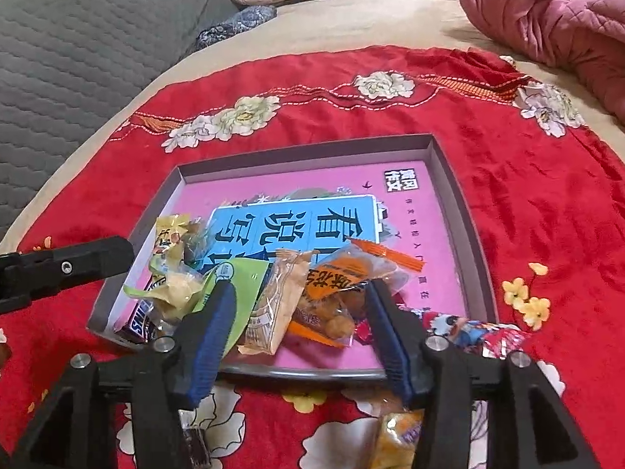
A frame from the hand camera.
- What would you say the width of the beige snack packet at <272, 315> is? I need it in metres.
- roughly 0.022m
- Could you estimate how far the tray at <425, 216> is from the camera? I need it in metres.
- That's 0.238m.
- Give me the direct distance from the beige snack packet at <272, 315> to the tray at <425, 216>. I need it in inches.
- About 6.1in.
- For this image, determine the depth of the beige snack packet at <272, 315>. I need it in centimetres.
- Around 15.9cm.
